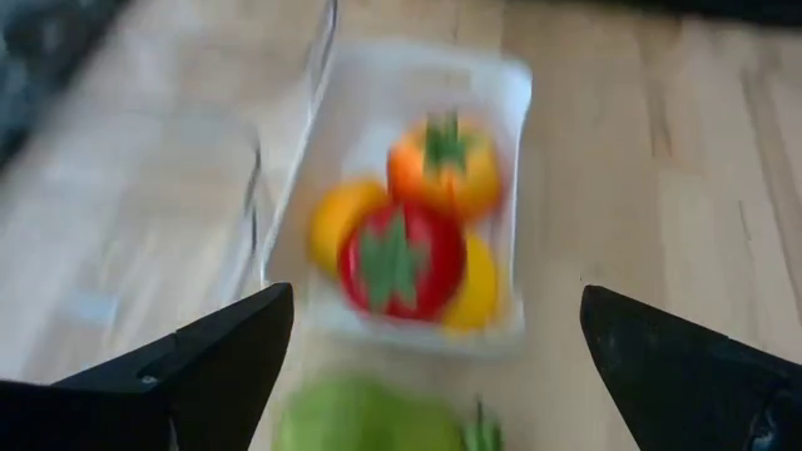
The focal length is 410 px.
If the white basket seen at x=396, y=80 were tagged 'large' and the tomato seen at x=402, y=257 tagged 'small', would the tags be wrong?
no
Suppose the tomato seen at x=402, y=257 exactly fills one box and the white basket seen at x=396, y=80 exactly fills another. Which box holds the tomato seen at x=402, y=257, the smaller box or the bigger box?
the smaller box
